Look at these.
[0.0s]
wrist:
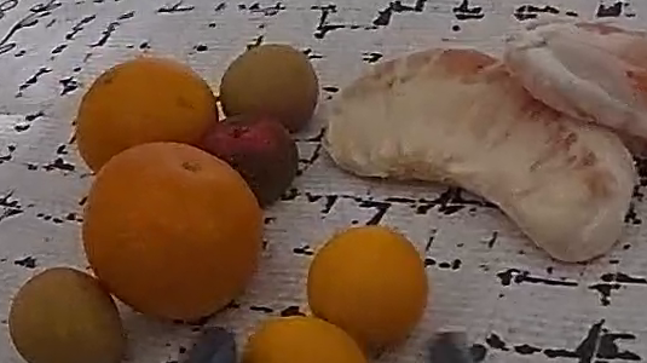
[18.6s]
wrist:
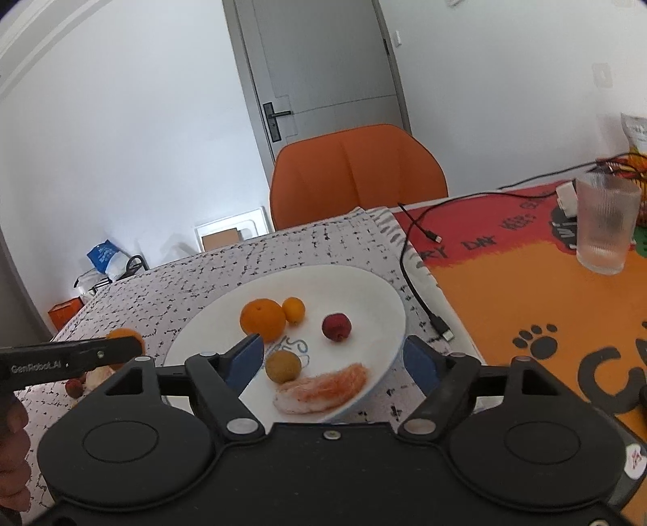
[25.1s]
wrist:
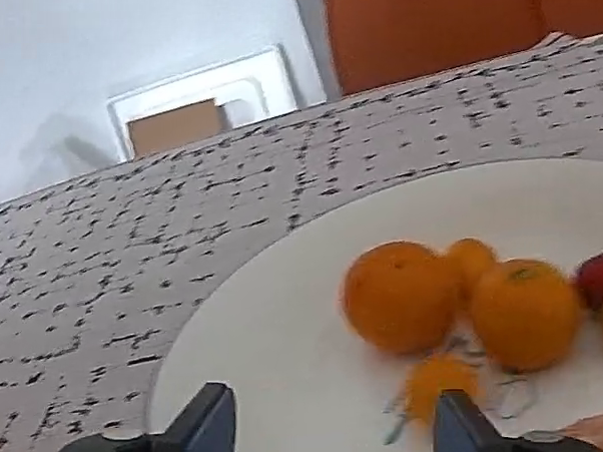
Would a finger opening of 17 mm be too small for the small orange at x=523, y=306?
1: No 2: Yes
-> 2
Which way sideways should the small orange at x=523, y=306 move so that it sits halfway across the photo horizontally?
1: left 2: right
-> 1
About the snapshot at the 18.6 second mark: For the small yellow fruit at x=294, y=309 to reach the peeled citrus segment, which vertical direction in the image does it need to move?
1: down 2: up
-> 1
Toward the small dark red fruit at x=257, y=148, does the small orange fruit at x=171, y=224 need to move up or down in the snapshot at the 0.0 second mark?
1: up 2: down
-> 1
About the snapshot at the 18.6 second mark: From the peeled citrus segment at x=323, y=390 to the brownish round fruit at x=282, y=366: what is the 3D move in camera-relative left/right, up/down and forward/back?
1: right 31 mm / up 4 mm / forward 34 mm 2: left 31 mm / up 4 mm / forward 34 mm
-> 2
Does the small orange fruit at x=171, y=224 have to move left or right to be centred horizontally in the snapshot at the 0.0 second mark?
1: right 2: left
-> 1
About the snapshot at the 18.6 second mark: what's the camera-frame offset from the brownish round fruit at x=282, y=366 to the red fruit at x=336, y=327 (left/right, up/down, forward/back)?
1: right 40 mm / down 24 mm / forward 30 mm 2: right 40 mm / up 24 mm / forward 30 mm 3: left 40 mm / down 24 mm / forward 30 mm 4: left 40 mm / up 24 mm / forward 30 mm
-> 2
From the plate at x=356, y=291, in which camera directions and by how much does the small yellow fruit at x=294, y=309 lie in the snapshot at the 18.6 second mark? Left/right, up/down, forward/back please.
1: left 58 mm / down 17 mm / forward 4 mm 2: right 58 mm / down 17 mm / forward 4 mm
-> 1
